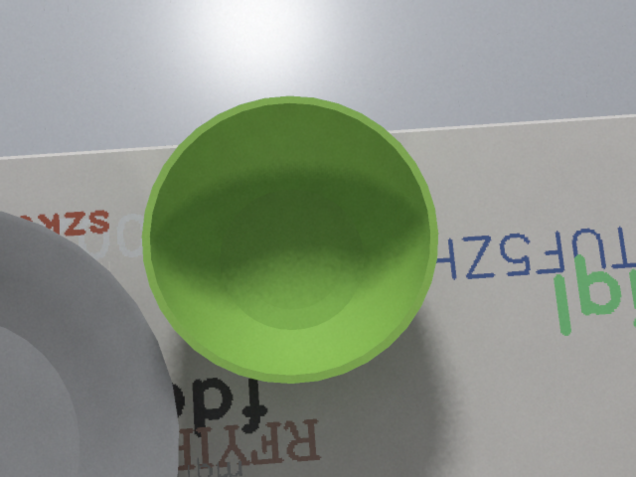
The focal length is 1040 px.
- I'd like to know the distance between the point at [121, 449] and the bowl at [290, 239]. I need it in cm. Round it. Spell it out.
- eleven centimetres
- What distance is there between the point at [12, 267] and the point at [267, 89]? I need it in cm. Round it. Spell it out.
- one hundred two centimetres
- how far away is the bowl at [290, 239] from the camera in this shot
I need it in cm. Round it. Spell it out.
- forty-three centimetres
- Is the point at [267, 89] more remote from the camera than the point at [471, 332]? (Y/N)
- Y
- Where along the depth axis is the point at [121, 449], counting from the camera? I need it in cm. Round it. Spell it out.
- forty centimetres
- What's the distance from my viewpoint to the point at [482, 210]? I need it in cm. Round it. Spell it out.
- forty-four centimetres
